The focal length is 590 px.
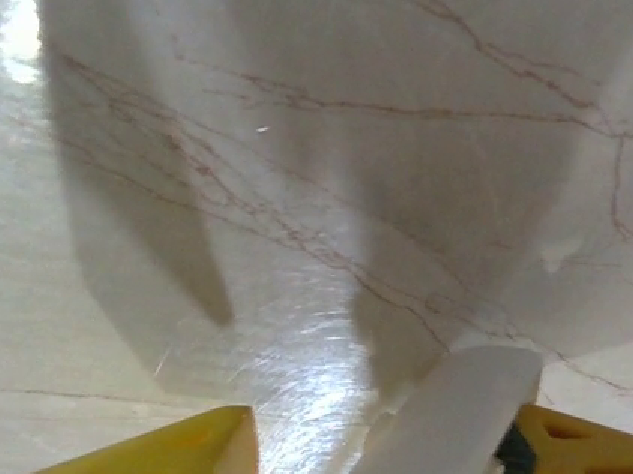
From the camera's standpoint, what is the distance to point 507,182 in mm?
69

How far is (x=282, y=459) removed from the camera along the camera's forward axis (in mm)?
116

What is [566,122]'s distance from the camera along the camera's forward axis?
0.063 meters

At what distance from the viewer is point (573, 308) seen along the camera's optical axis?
0.088m

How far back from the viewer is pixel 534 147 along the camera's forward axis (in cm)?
6.5

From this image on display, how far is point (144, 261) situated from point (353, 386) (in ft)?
0.140

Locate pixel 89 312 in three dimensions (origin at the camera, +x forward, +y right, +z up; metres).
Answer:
(0.081, -0.030, -0.010)

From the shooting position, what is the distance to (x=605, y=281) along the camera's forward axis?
0.083 m

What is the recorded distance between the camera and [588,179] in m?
0.069

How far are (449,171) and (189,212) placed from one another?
1.20 inches

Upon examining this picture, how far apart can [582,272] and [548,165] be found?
0.022m

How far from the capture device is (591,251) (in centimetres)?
7.9

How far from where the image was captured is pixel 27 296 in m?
0.078

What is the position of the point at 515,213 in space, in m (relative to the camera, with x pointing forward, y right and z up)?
(0.073, 0.025, 0.003)

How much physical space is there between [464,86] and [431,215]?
0.018 meters

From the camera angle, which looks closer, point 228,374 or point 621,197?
point 621,197

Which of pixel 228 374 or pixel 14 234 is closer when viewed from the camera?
pixel 14 234

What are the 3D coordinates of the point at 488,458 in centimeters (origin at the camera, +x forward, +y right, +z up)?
(6.6, 2.0, -2.5)

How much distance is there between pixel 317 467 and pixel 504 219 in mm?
71

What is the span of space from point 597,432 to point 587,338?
22mm

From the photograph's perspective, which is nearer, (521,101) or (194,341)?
(521,101)
